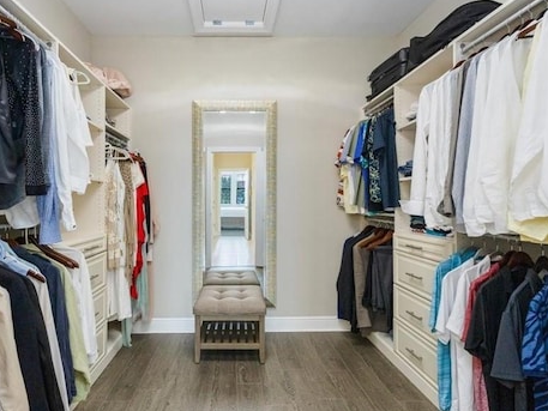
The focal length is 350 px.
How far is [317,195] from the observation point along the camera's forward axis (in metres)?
3.20

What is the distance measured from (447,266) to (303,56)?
2166 mm

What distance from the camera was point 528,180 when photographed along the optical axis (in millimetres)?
1244

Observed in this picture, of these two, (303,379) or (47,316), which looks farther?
(303,379)

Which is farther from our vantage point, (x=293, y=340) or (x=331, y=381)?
(x=293, y=340)

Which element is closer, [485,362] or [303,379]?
[485,362]

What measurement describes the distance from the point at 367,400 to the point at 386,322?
0.79 meters

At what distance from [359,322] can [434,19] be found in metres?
2.33

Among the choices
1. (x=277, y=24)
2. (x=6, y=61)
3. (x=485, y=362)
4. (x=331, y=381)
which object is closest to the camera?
(x=6, y=61)

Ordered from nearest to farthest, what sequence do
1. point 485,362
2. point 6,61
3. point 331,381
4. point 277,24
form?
point 6,61 → point 485,362 → point 331,381 → point 277,24

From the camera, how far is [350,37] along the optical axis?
3206 mm

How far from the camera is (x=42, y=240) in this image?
1321 millimetres

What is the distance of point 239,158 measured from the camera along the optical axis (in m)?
3.13

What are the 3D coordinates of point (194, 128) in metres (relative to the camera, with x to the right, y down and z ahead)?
(-0.70, -0.67, 3.01)

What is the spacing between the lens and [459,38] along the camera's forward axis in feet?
6.13

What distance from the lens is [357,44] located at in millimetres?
3222

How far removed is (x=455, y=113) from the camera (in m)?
1.65

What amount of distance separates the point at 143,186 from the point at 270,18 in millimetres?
1647

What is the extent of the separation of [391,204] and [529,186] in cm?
133

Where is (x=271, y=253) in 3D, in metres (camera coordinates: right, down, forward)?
(-0.03, 0.42, 3.13)

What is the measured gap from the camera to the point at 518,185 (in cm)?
126

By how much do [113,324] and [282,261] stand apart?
1.51 meters

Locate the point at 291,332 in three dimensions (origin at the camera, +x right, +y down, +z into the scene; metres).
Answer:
(0.14, 1.10, 3.12)
